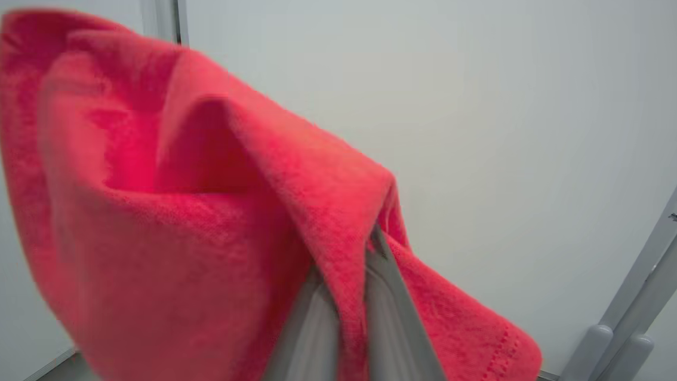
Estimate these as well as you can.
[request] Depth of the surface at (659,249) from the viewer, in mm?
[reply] 444 millimeters or so.
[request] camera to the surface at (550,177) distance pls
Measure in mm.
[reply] It's about 478 millimeters away.
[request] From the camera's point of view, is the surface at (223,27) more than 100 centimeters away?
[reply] Nope
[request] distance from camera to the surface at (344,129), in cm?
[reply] Estimated at 56.8 centimeters.
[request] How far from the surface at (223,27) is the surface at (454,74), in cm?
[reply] Straight line: 43.1 centimeters.
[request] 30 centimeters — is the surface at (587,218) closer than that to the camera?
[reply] Nope
